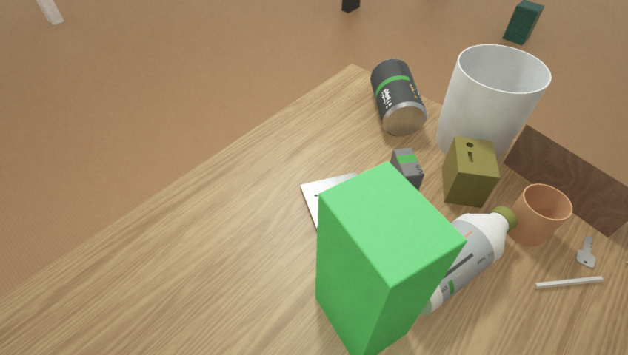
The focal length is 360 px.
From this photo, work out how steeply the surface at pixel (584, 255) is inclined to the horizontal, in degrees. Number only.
1
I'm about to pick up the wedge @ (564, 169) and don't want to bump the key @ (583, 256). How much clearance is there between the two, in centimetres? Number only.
1.8
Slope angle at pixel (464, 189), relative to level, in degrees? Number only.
90
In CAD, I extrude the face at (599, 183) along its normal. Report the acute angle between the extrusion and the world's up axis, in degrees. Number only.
90
